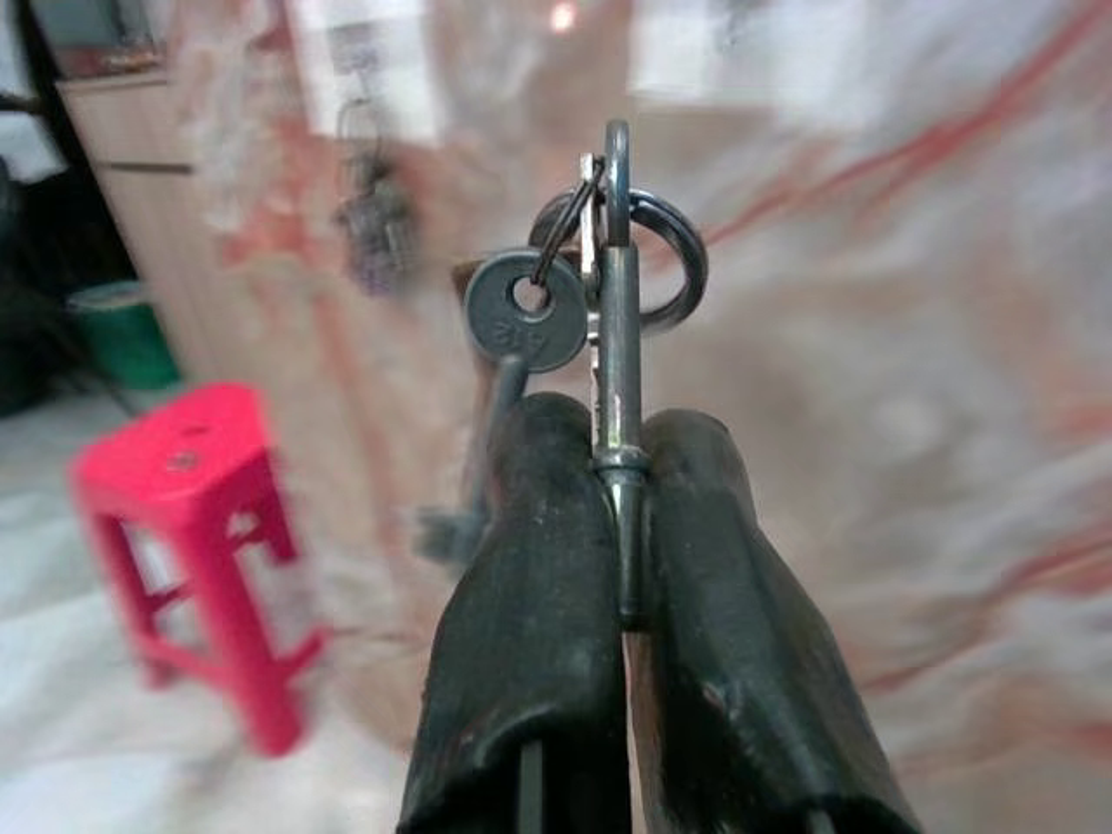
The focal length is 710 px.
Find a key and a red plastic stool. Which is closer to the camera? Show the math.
Key: pixel (546, 334), depth ≈ 11.1 cm
Red plastic stool: pixel (183, 473), depth ≈ 87.3 cm
Comparison: 11.1 < 87.3
Answer: key
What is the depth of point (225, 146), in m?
0.475
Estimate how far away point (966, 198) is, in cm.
25.0
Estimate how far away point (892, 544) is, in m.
0.324
